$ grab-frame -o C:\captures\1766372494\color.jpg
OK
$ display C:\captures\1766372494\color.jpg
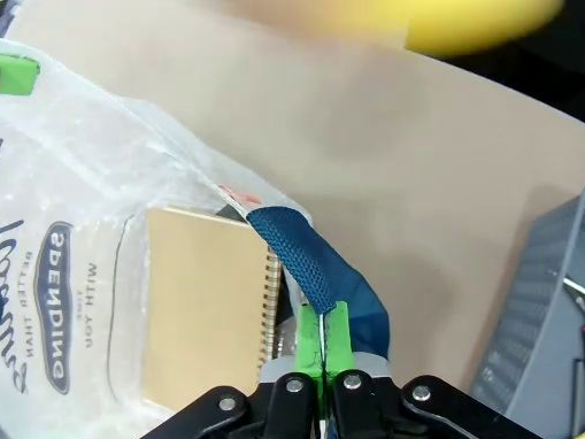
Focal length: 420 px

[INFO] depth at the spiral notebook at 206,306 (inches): 13.5
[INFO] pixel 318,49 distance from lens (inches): 15.7
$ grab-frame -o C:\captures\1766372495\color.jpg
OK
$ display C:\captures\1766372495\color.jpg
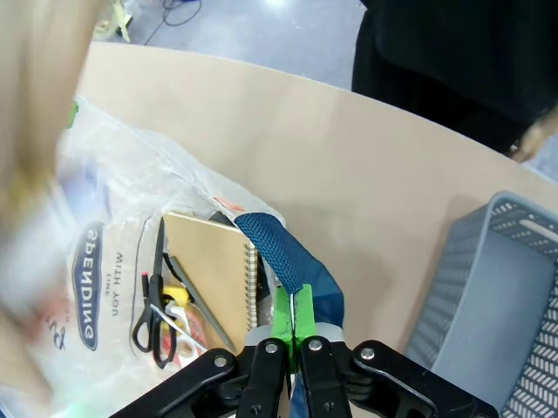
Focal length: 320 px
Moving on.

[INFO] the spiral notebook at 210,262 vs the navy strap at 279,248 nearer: navy strap
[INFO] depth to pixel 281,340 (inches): 3.9
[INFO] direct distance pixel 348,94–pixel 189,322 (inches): 13.3
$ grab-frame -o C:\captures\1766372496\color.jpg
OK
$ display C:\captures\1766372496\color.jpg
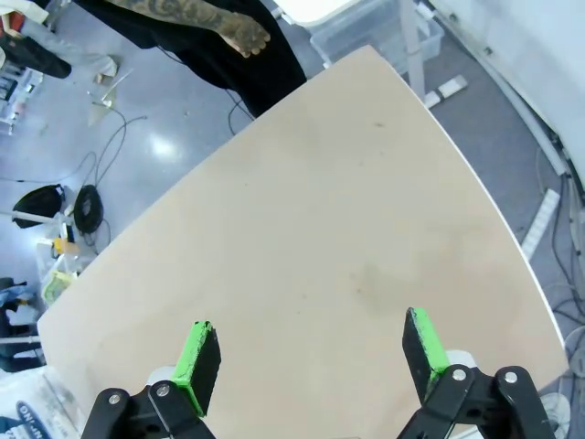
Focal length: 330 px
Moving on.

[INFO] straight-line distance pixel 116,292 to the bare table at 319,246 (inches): 17.6
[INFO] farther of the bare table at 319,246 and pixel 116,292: pixel 116,292
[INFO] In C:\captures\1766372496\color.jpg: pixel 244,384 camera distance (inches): 19.4
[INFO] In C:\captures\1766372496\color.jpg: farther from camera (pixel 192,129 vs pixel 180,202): pixel 192,129
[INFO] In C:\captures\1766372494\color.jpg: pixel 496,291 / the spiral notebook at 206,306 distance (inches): 9.7
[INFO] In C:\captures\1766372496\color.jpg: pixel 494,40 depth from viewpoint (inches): 45.4
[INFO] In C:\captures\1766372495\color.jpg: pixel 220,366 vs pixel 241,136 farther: pixel 241,136
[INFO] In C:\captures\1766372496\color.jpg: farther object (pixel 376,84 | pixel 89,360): pixel 89,360
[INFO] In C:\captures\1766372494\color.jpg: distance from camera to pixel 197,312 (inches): 13.6
